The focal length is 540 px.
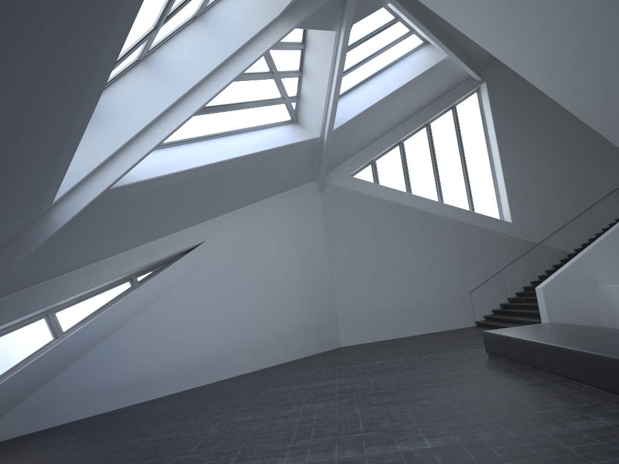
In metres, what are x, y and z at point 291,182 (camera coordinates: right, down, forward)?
(-0.59, -1.63, 17.77)

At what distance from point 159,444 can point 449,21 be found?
39.5 feet

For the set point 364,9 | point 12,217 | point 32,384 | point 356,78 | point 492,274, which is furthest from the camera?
point 492,274

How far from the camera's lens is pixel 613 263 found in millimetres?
14344

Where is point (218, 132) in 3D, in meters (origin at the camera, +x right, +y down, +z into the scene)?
(-2.50, -2.75, 14.71)

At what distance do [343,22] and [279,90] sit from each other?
2.76 meters

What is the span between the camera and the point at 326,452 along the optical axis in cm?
584

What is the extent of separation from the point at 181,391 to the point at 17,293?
4.28m

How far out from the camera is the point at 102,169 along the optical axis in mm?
10186

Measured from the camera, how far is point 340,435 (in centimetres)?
649

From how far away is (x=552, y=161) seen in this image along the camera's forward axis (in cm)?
2192

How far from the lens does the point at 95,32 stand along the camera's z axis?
3.71 m

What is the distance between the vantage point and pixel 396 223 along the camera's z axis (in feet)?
65.3

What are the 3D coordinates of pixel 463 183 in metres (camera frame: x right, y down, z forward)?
(6.17, -1.95, 21.52)

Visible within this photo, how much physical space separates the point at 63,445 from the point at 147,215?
5.54 meters

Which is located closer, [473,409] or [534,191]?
[473,409]

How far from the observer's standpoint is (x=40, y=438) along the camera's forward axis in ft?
29.4

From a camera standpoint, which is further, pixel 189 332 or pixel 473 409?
pixel 189 332

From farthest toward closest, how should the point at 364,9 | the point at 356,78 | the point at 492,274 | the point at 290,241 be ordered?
the point at 492,274, the point at 356,78, the point at 290,241, the point at 364,9

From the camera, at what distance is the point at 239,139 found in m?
15.1

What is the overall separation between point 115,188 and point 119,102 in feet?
5.80

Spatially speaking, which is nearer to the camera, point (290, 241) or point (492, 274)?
point (290, 241)

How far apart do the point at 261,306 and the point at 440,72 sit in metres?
11.1
